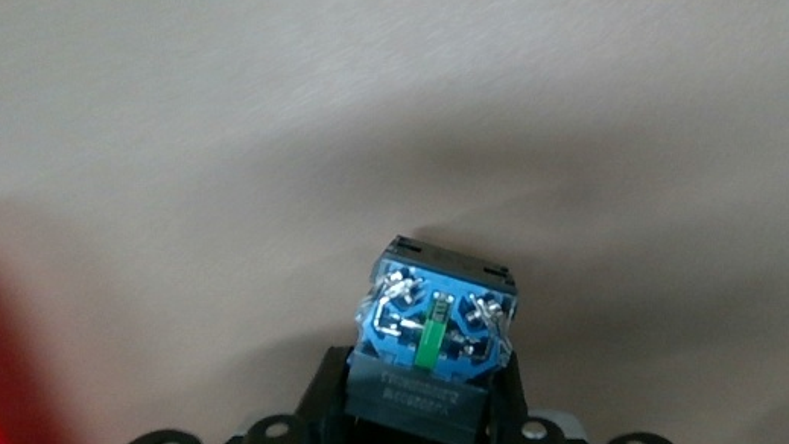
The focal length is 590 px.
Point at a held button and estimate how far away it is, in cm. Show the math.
Position in the image: (435, 338)
Edges: (409, 432), (455, 252)
Size in the image = √((455 - 409)² + (432 - 252)²) = 186 px
Physical size ≈ 4.5 cm
Distance from the camera = focal length · physical size / size in the image = 590 · 4.5 / 186 = 14.3 cm
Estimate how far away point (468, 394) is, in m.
0.138
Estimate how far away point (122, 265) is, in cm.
17.8
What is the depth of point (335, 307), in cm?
17.9
